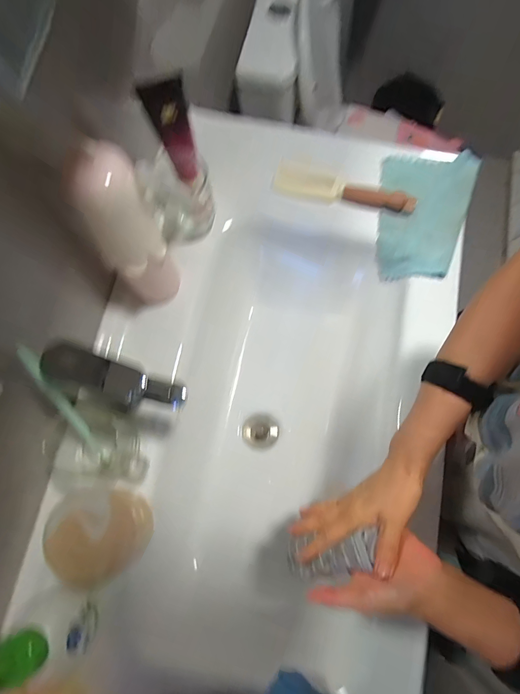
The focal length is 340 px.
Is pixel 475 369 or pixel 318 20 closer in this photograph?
pixel 475 369

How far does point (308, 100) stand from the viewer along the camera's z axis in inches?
36.20

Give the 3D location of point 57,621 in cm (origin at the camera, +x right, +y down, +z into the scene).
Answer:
(-21.8, 29.8, 35.0)

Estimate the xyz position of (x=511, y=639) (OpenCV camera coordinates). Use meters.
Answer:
(0.207, 0.241, 0.222)

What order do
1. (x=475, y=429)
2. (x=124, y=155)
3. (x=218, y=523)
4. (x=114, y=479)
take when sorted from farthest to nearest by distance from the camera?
(x=218, y=523) → (x=114, y=479) → (x=124, y=155) → (x=475, y=429)

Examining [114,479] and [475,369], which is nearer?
[475,369]

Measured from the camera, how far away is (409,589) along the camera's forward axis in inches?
10.32

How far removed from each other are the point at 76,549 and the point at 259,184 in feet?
1.90

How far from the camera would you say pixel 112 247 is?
434mm

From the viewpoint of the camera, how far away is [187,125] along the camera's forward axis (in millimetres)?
520

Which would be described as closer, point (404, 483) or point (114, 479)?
point (404, 483)

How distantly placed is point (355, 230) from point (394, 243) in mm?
65

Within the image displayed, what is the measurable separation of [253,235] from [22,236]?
32.4cm

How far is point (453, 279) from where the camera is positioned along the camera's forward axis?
20.49 inches

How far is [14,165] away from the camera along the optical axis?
0.53 m

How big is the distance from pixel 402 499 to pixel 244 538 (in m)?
0.32

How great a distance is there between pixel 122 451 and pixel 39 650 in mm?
212

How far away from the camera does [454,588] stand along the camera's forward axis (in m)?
0.26

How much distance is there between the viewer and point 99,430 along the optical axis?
44.9 cm

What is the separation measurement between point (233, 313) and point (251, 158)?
9.53 inches

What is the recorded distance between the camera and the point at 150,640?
368mm

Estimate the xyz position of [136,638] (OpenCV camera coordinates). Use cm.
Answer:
(-14.5, 34.4, 36.6)

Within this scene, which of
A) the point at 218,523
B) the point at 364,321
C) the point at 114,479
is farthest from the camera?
the point at 364,321
